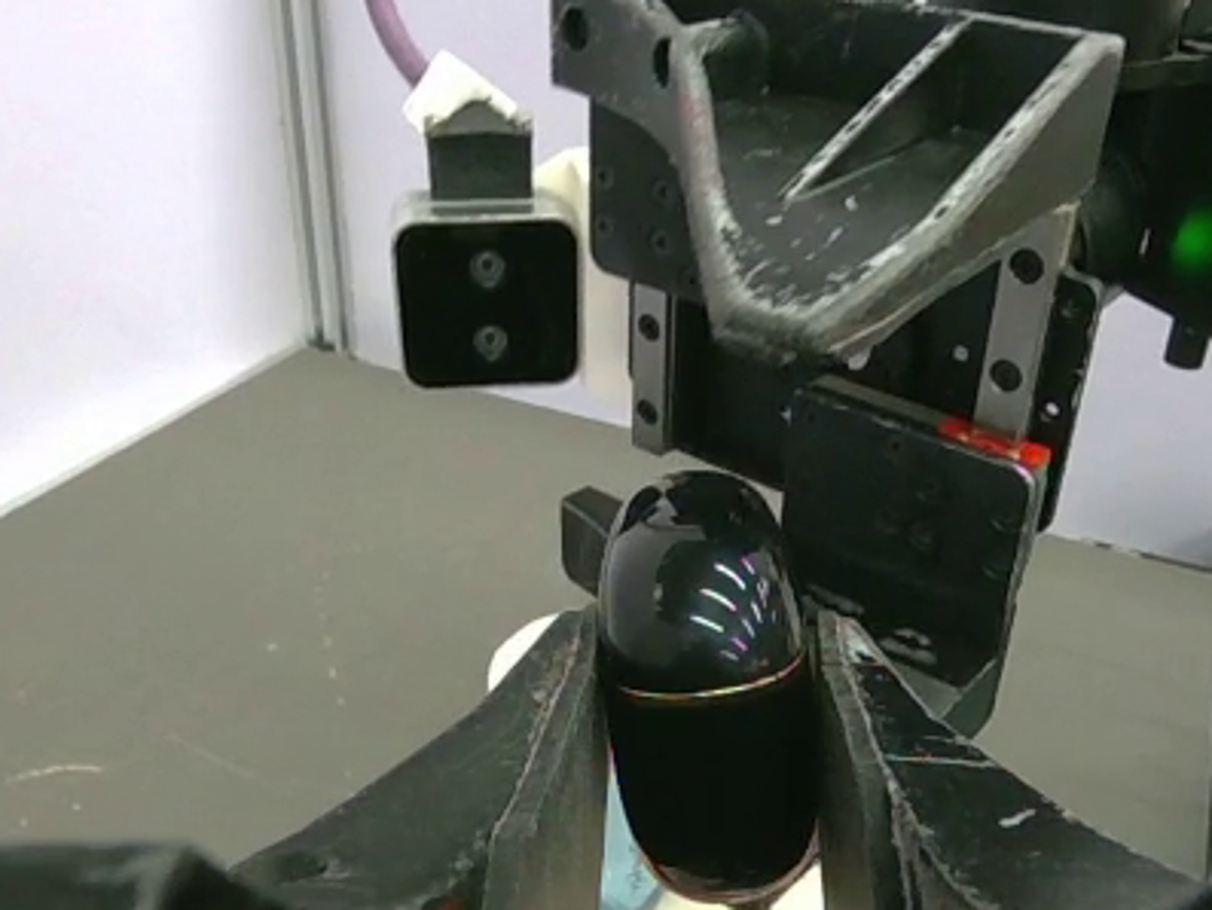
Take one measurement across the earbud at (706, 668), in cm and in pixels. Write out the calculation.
Physical size: about 4.8 cm
Edges: (679, 478), (740, 904)
Size in pixels = sqrt((740 - 679)^2 + (904 - 478)^2) = 430 px
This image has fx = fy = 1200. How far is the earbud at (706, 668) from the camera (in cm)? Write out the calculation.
Depth = focal length * physical size / size in pixels = 1200 * 4.8 / 430 = 13.4 cm
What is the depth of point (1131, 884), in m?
0.072
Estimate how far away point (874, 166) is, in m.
0.166
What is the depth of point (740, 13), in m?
0.198
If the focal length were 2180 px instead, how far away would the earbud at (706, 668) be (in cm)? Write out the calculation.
Depth = focal length * physical size / size in pixels = 2180 * 4.8 / 430 = 24.3 cm
